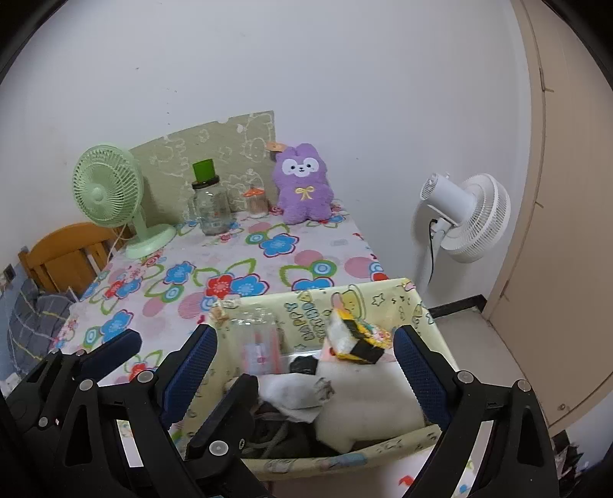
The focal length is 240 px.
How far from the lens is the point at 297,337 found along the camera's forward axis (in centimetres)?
23.7

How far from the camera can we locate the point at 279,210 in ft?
2.119

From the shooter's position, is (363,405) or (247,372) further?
(247,372)

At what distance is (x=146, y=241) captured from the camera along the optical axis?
546mm

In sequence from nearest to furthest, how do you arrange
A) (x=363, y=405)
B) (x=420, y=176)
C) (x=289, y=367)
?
1. (x=363, y=405)
2. (x=289, y=367)
3. (x=420, y=176)

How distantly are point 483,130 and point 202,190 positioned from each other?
94.5 cm

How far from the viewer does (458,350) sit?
939mm

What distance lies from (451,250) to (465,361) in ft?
2.276

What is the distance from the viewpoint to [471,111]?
0.533m

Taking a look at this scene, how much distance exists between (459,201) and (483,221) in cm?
9.3

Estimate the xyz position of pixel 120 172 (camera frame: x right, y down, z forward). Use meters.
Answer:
(-0.404, -0.196, 0.372)

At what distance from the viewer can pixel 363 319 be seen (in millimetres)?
230

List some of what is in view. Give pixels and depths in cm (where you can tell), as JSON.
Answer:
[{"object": "bench", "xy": [230, 268], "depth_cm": 43.5}, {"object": "yellow cartoon-print fabric bin", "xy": [384, 302], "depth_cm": 22.5}, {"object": "glass jar", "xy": [210, 210]}, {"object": "green desk fan", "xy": [111, 199], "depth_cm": 38.8}, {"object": "small orange-capped pot", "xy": [256, 201], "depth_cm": 59.2}, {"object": "yellow-and-black printed pack", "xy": [356, 337], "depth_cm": 18.1}]

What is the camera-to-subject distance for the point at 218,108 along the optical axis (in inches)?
20.05

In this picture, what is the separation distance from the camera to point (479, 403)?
49 millimetres

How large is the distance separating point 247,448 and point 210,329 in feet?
0.392

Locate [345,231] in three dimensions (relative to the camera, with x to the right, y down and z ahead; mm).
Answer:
(90, -69, 512)

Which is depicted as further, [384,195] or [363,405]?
[384,195]
